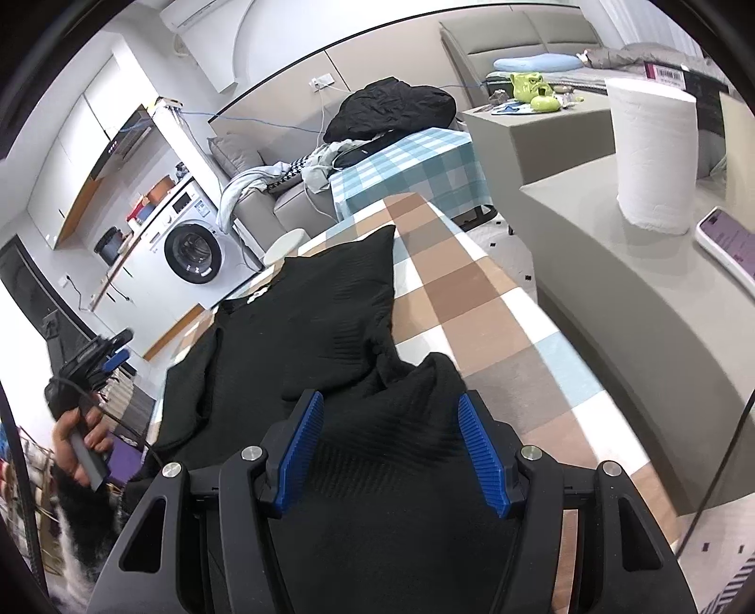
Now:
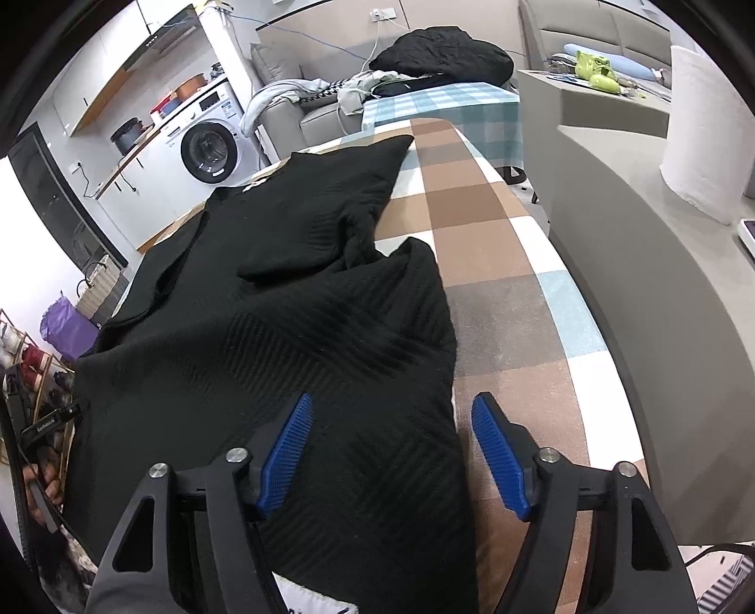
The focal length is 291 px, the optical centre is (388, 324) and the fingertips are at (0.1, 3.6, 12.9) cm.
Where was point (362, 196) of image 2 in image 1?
[374, 309]
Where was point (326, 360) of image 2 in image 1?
[390, 461]
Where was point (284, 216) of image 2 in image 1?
[302, 331]
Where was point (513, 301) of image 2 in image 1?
[520, 373]
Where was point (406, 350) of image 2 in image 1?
[453, 442]
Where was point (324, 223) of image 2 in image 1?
[347, 339]
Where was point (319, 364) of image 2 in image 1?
[385, 465]
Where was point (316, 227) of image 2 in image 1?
[340, 343]
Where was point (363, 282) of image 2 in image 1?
[405, 399]
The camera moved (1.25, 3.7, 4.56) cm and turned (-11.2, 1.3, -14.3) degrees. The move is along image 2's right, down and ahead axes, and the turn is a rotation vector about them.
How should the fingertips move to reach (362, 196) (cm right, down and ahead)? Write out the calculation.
Match in image 1: (374, 309)
Lens distortion: too large to triangulate
Estimated depth ≈ 26.4 cm
Right of the camera ≈ -2.5 cm
Down from the camera ≈ -12.5 cm
Offset = (right, down, depth) − fingertips = (-2.5, -12.5, 26.4) − (0.1, 3.6, 12.9) = (-2.6, -16.1, 13.5) cm
Is that point where the fingertips would close? no
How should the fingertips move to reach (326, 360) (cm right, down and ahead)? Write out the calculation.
Match in image 1: (390, 461)
Lens distortion: too large to triangulate
Estimated depth ≈ 17.9 cm
Right of the camera = (x − centre x) × depth / focal length = (326 − 388) × 17.9 / 291 = -3.8 cm
Down from the camera = (y − centre y) × depth / focal length = (360 − 324) × 17.9 / 291 = 2.2 cm
Offset = (right, down, depth) − fingertips = (-3.8, 2.2, 17.9) − (0.1, 3.6, 12.9) = (-3.9, -1.4, 5.0) cm
Is that point where the fingertips would close? no
